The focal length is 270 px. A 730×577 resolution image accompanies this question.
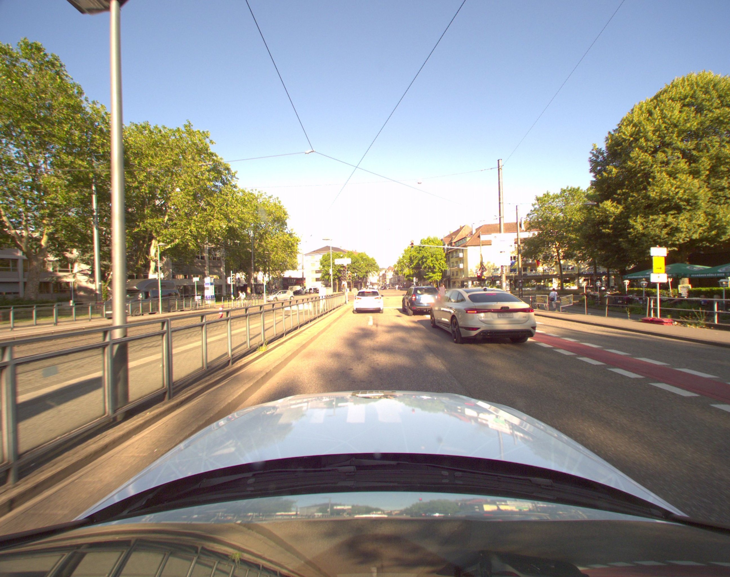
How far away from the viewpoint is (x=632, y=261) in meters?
24.6

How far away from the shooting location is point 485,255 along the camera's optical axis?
66144 mm

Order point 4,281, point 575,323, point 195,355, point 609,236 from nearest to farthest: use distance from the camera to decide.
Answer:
point 195,355
point 575,323
point 609,236
point 4,281

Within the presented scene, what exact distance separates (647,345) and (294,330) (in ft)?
31.5

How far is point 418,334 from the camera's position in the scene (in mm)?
8806

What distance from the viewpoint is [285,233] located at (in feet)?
188

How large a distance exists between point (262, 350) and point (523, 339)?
6.54 meters

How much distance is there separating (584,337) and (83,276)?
205ft

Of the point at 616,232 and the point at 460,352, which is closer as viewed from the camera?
the point at 460,352

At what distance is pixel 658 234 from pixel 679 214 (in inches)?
77.6

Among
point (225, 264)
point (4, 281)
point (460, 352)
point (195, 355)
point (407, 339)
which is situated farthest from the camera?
point (225, 264)

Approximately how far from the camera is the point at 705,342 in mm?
7189

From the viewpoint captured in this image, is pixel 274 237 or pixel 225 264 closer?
pixel 274 237

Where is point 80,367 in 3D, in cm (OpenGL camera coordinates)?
(-639, -175, -603)

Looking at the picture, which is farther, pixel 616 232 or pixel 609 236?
pixel 609 236

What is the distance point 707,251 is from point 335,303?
36.1 metres

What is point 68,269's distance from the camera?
138 feet

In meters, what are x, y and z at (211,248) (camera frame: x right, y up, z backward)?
(-28.79, 6.92, -49.45)

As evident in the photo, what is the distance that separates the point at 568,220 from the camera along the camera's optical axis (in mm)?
39826

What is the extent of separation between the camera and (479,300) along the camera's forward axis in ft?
22.8

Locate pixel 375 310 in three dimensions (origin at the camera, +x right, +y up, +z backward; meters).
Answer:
(0.30, -1.37, -16.35)

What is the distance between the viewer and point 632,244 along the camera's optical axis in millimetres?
22757

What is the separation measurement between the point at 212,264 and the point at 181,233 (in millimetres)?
32447
